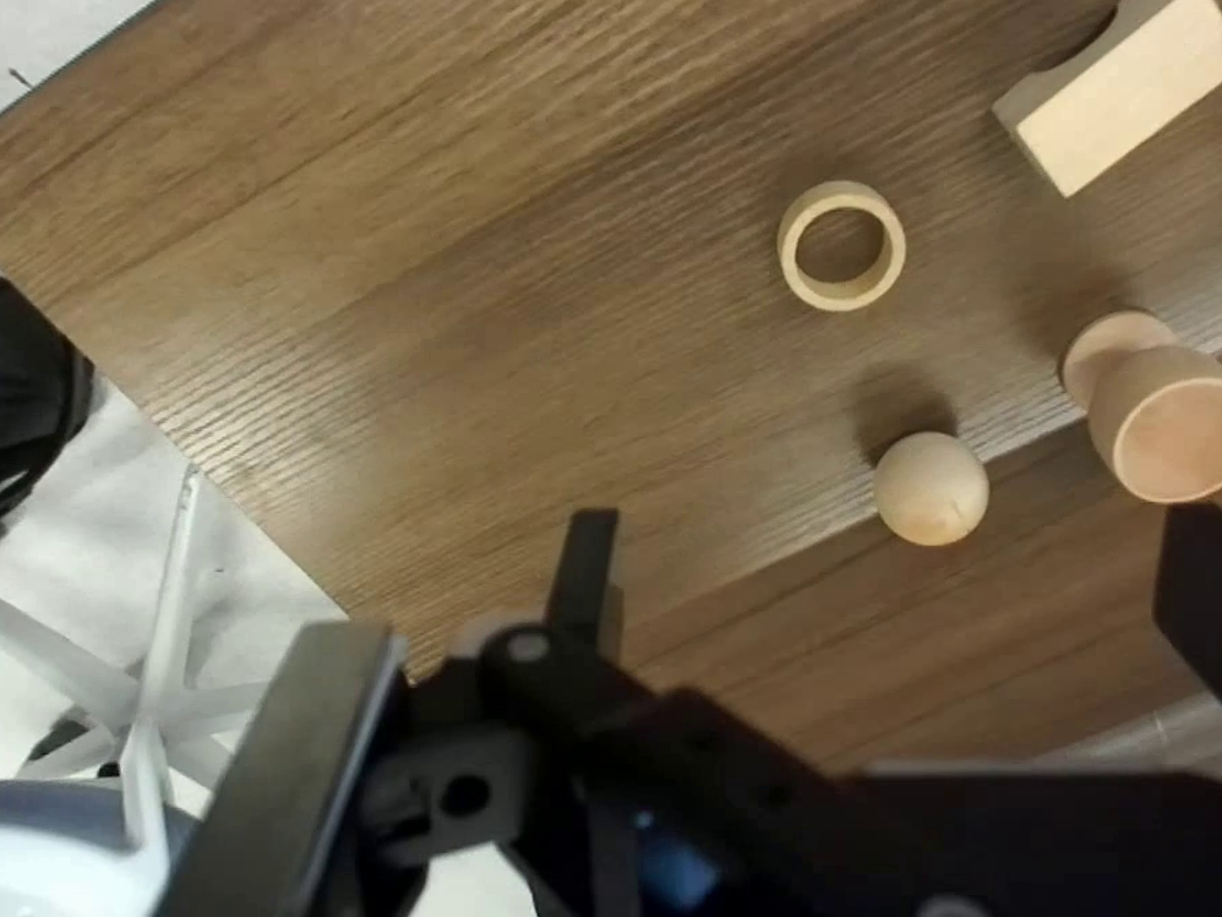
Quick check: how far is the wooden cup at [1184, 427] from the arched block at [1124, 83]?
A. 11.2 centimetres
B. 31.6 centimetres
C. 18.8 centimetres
A.

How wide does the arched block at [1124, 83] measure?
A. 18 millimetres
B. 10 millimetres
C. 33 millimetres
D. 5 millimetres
C.

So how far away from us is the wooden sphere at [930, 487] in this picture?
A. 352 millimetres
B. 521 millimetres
A.

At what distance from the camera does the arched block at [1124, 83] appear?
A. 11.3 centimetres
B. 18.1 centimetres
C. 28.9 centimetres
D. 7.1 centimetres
C.

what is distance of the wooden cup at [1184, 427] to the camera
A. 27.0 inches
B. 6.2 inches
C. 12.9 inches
C.

